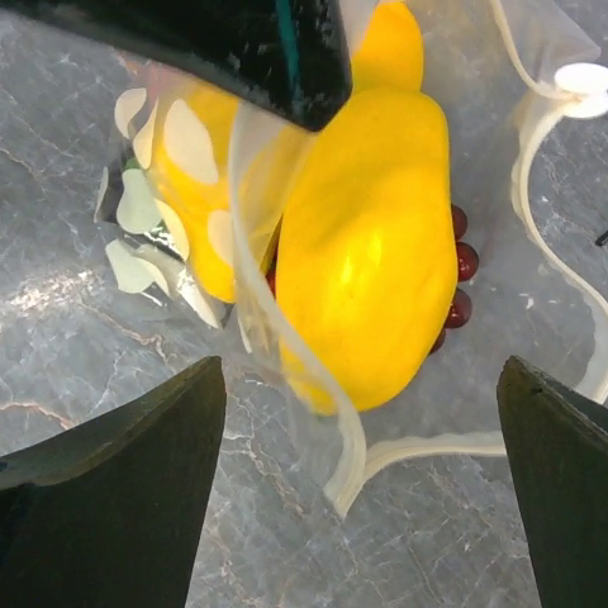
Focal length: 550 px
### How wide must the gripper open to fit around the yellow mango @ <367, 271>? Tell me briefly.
5.9 centimeters

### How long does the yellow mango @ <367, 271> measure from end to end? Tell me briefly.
11.1 centimeters or so.

